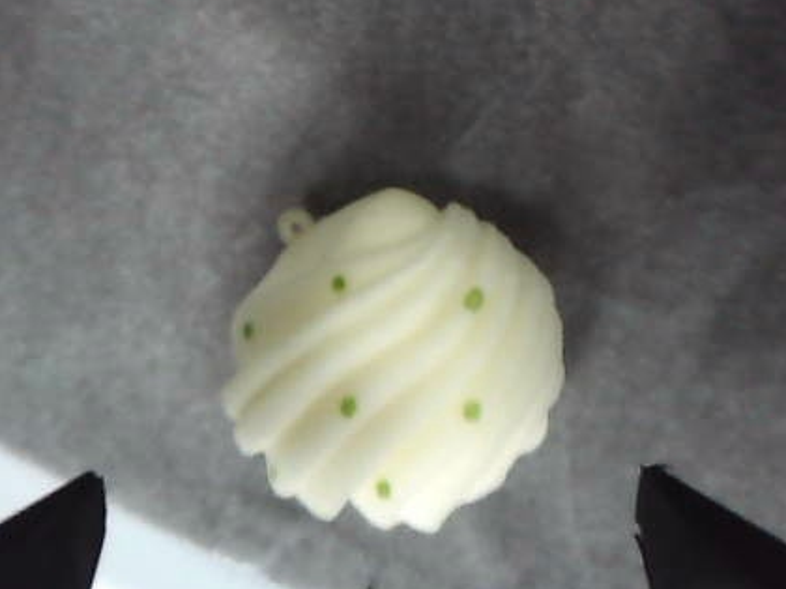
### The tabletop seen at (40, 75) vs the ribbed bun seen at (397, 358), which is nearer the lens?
ribbed bun

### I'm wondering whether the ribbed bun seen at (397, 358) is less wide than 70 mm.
yes

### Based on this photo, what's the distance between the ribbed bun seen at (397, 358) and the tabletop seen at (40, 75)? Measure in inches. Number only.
3.2

